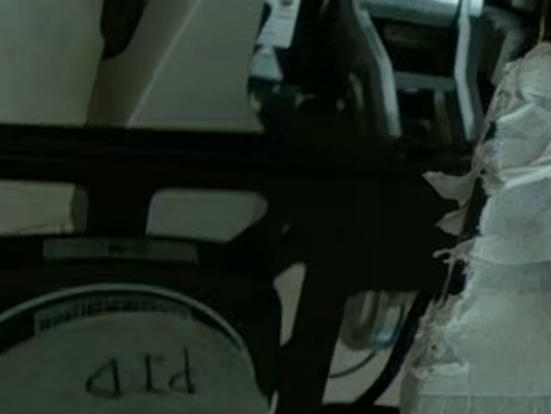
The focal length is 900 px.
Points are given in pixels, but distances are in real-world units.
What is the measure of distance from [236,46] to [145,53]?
0.083 metres

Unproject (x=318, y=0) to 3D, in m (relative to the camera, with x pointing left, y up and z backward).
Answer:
(-0.045, 0.215, -0.944)

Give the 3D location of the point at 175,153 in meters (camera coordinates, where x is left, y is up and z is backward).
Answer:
(0.028, 0.016, -0.278)

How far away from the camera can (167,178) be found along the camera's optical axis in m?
0.276

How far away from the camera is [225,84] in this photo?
0.919m

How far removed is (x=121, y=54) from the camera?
2.999ft

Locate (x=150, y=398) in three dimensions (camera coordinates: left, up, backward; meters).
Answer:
(0.027, -0.043, -0.223)

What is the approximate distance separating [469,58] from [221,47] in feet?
0.865

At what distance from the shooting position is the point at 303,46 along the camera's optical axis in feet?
3.173

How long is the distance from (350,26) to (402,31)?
68 mm

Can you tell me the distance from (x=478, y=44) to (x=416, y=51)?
77 mm

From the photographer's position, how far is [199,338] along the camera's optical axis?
9.94 inches

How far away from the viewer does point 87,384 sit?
228 mm

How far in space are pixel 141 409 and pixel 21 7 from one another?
958 millimetres

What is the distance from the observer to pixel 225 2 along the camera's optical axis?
0.872m

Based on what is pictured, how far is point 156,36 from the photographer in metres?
0.887

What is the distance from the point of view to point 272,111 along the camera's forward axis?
1.013 metres
